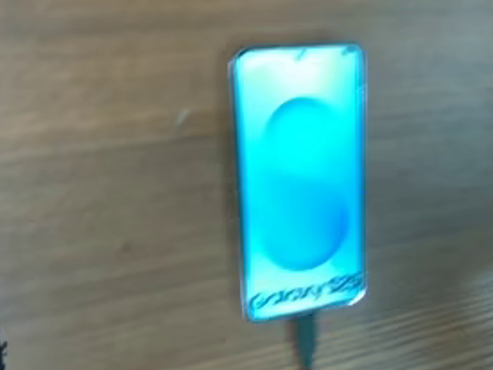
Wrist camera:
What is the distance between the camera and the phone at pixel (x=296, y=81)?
Estimated at 29.6 cm.
